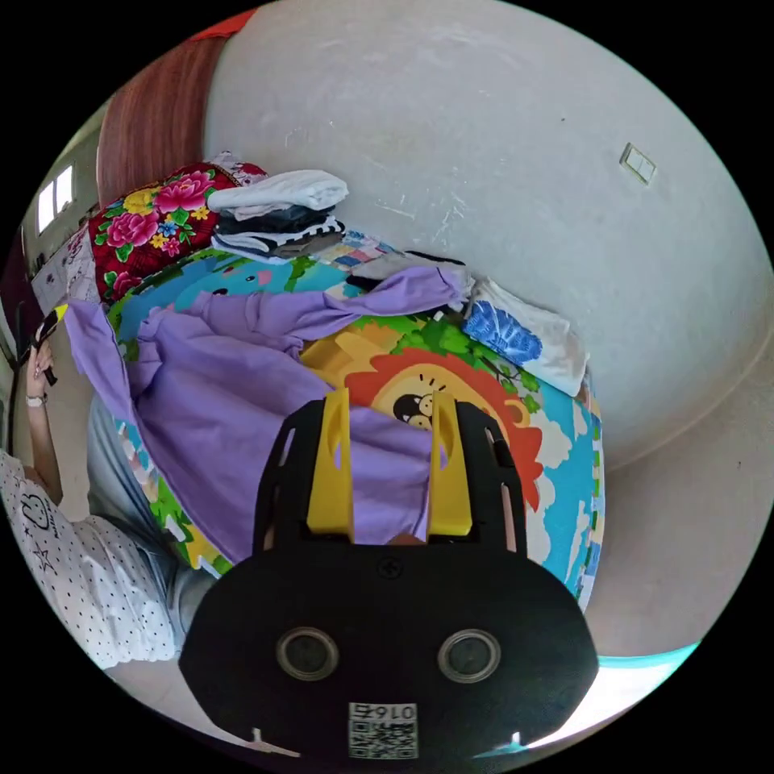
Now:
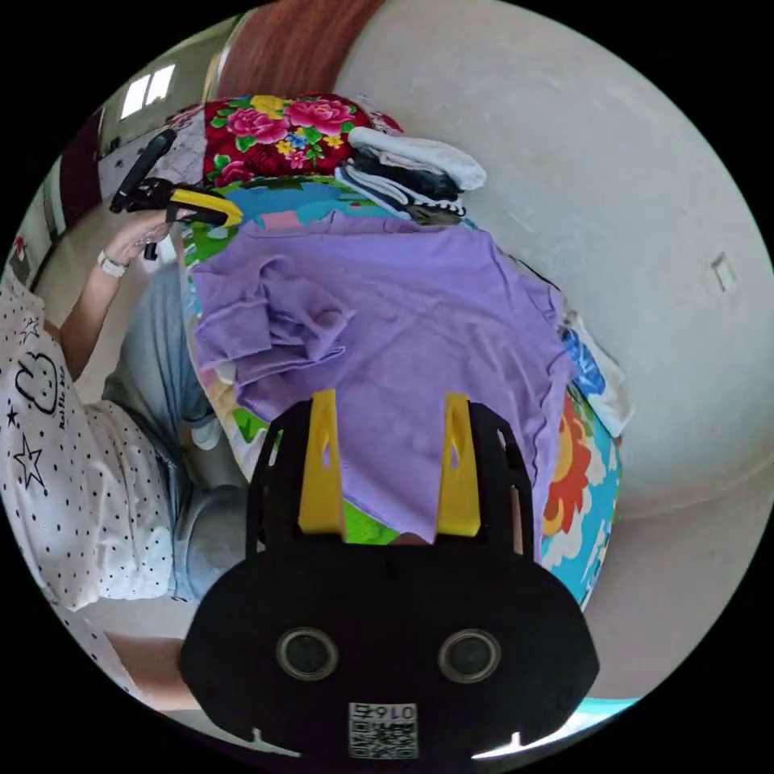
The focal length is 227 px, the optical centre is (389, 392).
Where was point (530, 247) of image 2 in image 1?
[419, 232]
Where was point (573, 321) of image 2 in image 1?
[485, 289]
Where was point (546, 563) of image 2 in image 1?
hidden
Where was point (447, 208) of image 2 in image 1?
[319, 232]
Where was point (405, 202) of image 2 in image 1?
[267, 249]
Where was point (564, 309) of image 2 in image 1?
[466, 282]
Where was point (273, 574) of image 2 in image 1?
on the gripper
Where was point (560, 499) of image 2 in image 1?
hidden
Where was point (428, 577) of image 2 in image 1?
on the gripper
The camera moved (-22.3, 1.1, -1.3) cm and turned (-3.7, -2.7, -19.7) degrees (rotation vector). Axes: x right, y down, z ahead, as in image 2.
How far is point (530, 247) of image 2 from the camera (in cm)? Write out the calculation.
Same point in image 1: (419, 232)
Lens distortion: too large to triangulate
Depth by eye ≈ 71.6 cm
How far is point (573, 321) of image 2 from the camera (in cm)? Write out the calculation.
Same point in image 1: (485, 289)
Lens distortion: too large to triangulate
Depth by eye ≈ 65.7 cm
